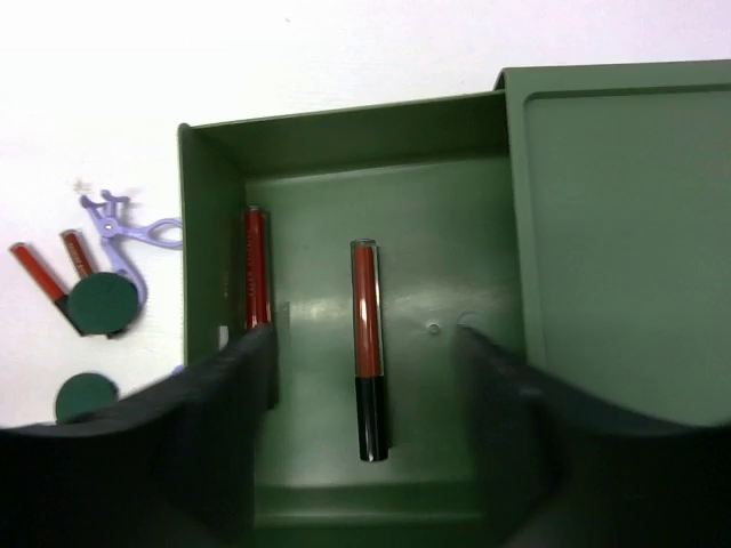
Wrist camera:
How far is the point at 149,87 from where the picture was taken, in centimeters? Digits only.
40.9
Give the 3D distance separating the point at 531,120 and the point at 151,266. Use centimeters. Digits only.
33.0
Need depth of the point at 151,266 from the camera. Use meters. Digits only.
0.384
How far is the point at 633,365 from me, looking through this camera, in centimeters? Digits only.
15.2
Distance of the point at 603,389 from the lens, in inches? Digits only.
6.0
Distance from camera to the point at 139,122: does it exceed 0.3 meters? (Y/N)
Y
